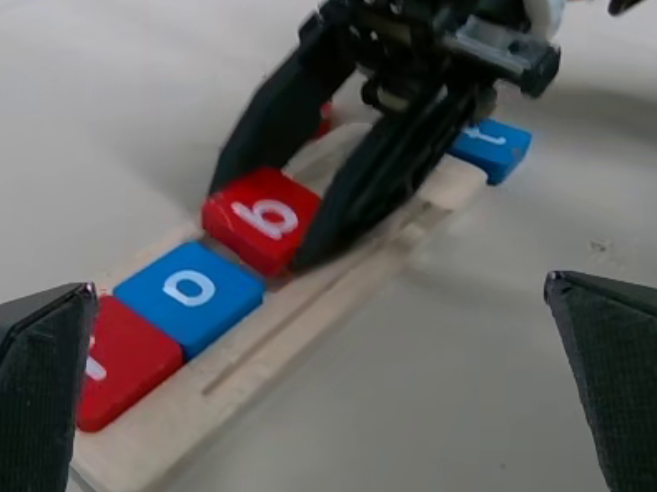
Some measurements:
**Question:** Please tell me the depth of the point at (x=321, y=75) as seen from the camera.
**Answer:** 22.0 centimetres

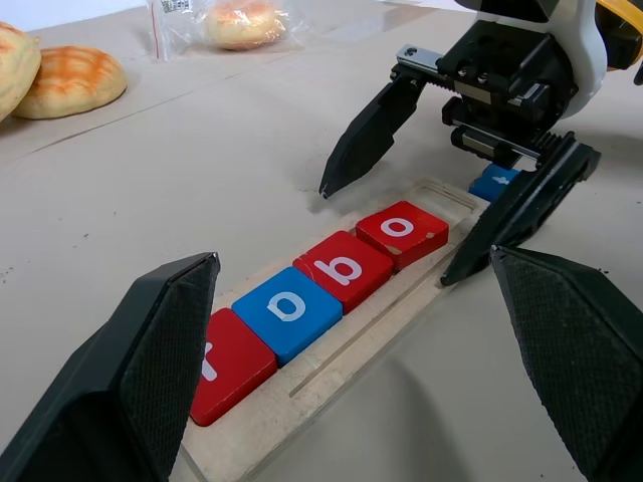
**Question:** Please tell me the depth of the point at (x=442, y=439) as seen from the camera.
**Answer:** 12.0 centimetres

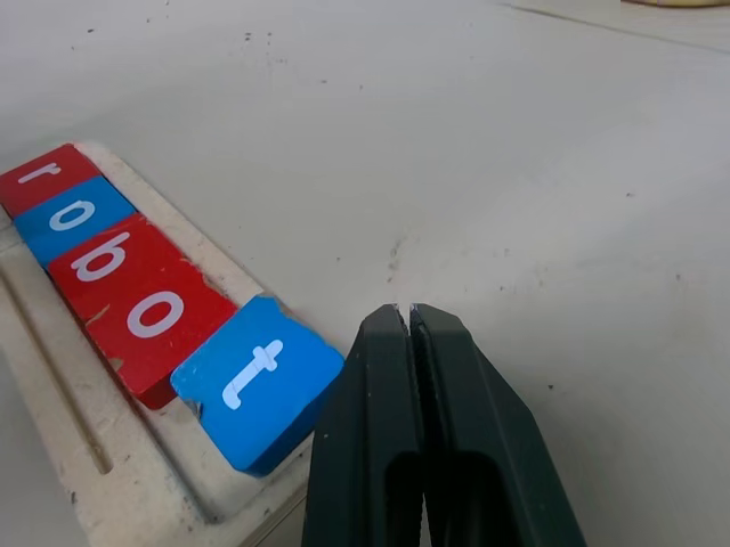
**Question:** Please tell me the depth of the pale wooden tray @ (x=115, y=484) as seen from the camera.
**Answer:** 9.6 centimetres

